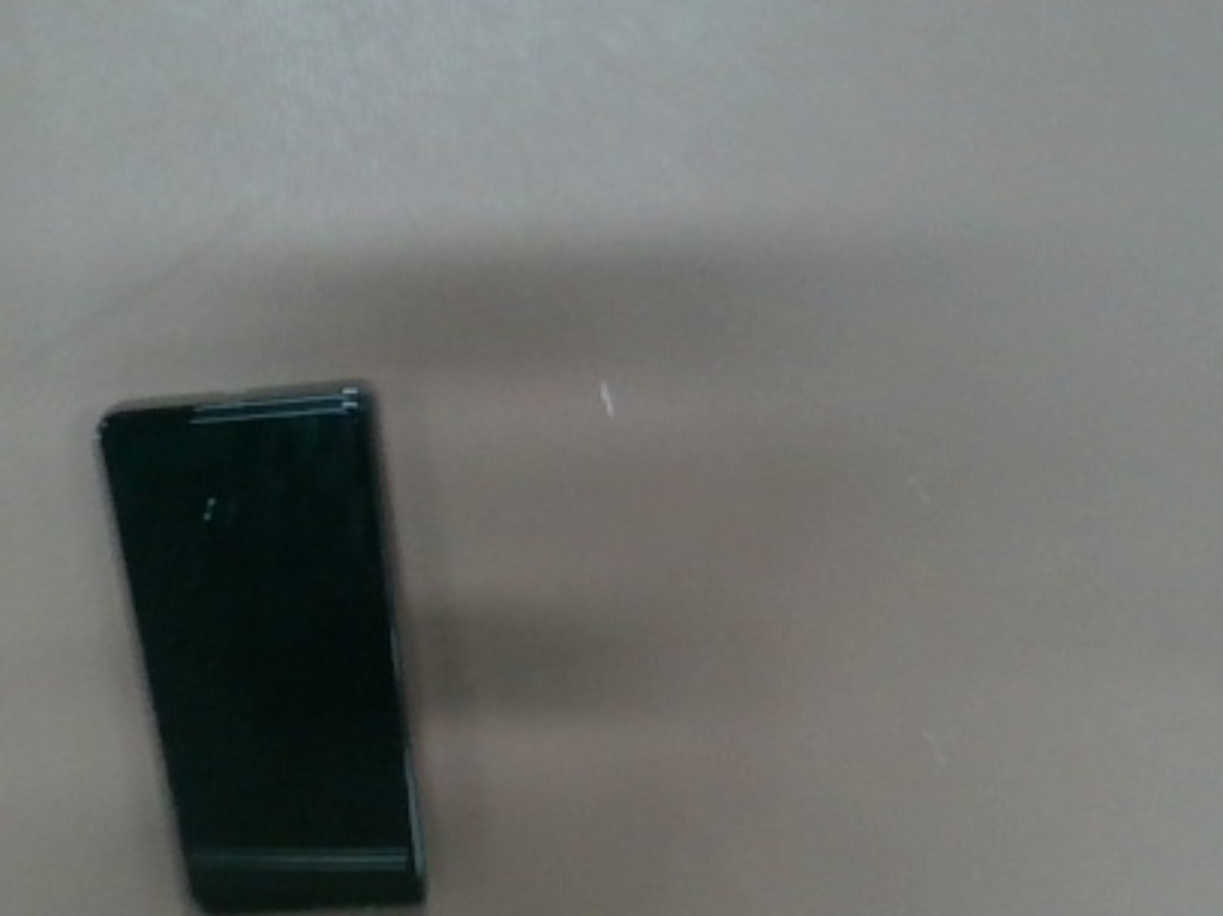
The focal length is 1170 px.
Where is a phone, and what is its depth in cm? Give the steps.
Location: (247, 497)
Endpoints: (145, 667), (399, 640)
Size in the image = sqrt((399 - 145)**2 + (667 - 640)**2) = 255 px
Real size ~ 7.0 cm
Distance from the camera = focal length * real size / size in the image = 1170 * 7.0 / 255 = 32.1 cm
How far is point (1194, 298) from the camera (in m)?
0.294
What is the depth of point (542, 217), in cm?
28.5
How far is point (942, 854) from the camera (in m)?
0.348
